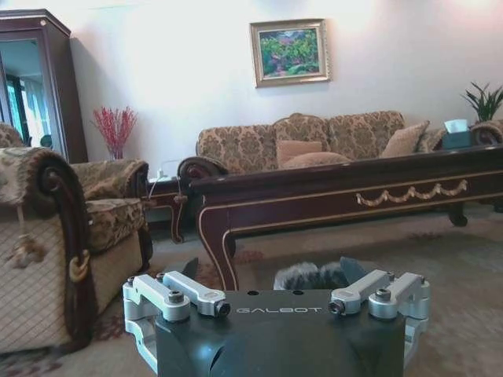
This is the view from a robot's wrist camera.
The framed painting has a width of 2.6 ft.
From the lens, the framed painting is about 10.7 ft away.
